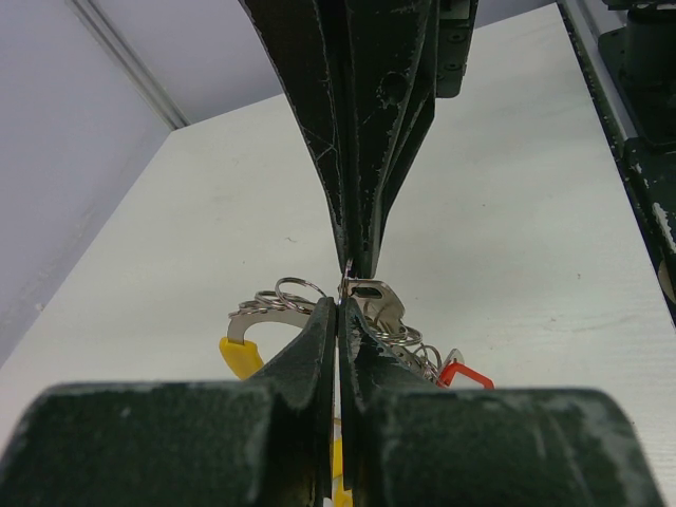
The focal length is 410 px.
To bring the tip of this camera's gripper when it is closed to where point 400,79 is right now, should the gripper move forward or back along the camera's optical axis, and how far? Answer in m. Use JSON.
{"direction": "back", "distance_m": 0.037}

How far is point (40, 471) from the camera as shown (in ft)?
0.097

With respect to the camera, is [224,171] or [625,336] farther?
[224,171]

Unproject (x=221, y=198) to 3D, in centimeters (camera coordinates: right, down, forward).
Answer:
(-16.9, -7.5, 56.5)

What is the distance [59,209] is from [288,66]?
669 mm

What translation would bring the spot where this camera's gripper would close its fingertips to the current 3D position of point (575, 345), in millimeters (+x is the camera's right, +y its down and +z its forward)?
(149, 40, 110)

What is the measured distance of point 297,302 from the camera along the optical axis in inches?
6.34

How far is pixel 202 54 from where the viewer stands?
2.444 ft

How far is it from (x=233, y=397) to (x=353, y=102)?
10.5 cm

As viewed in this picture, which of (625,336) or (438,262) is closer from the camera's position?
(625,336)

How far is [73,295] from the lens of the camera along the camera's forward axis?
0.558m

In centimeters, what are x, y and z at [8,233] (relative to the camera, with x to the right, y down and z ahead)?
(-46.4, -2.6, 56.4)

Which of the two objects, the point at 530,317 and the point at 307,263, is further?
the point at 307,263

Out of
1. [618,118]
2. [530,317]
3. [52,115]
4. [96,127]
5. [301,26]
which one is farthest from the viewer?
[96,127]

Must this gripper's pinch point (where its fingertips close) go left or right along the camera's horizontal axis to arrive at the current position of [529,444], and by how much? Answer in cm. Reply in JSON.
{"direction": "right", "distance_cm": 1.6}

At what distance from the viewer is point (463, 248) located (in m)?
0.345

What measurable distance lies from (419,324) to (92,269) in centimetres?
49.5

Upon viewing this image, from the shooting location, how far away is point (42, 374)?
469 millimetres

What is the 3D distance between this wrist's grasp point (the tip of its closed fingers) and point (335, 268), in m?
0.240

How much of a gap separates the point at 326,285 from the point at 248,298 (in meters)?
0.087

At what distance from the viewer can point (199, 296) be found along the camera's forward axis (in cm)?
44.5

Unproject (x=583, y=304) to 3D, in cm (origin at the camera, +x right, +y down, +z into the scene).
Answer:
(16.0, 3.5, 27.4)

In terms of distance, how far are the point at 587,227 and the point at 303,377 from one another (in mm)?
304

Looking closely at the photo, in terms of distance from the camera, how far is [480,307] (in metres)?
0.303

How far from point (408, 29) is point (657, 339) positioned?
24.8 centimetres

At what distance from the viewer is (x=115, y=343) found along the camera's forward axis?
1.477 feet

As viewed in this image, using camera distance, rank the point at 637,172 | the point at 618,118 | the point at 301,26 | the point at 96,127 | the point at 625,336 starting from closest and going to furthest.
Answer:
the point at 301,26 < the point at 625,336 < the point at 637,172 < the point at 618,118 < the point at 96,127
